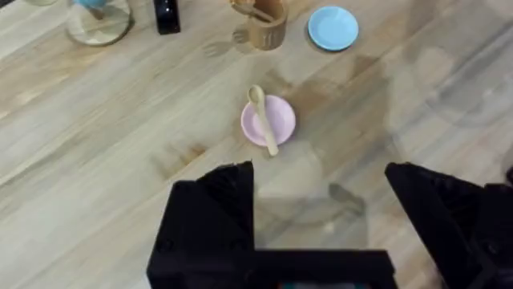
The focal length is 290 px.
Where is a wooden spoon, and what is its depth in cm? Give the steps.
Position in the image: (264, 128)
Opposite edges: (253, 85), (273, 156)
Size in pixels = √((273 - 253)² + (156 - 85)²) = 74 px
True size ≈ 11.1 cm
Depth = focal length × true size / size in pixels = 290 × 11.1 / 74 = 43.5 cm
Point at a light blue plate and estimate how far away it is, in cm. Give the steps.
Position in the image: (334, 29)
Opposite edges: (307, 29), (358, 29)
Size in pixels = 358 - 307 = 51 px
True size ≈ 8.2 cm
Depth = focal length × true size / size in pixels = 290 × 8.2 / 51 = 46.6 cm
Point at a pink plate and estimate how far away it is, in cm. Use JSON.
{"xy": [282, 120], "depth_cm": 43.2}
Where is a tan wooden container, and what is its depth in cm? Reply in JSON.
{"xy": [266, 30], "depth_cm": 41.9}
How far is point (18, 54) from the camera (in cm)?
45.8
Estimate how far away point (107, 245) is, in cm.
39.1
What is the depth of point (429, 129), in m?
0.436
